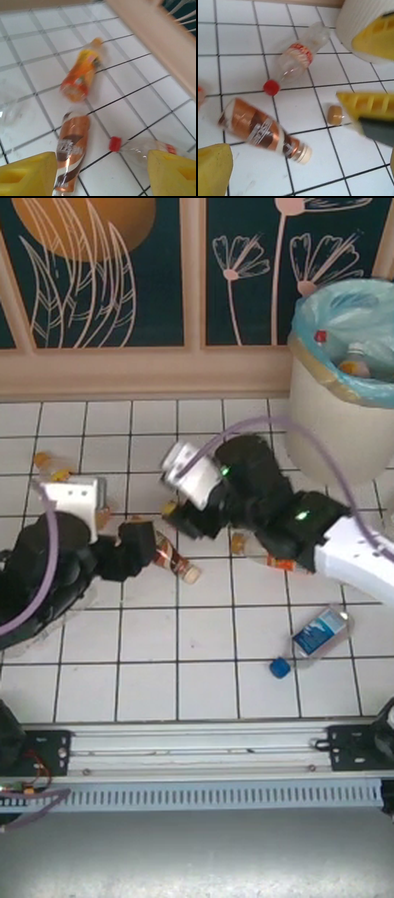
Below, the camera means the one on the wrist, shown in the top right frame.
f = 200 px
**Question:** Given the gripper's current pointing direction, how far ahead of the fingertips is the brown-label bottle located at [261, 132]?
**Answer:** 18.2 cm.

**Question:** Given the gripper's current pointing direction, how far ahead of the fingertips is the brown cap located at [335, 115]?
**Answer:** 25.9 cm.

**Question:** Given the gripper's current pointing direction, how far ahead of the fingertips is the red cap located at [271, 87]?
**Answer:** 27.8 cm.

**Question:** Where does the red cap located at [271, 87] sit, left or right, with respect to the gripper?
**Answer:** Left.

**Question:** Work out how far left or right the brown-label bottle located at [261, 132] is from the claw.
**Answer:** 7.8 cm to the left.

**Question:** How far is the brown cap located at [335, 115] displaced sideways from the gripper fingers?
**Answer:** 5.0 cm to the right.

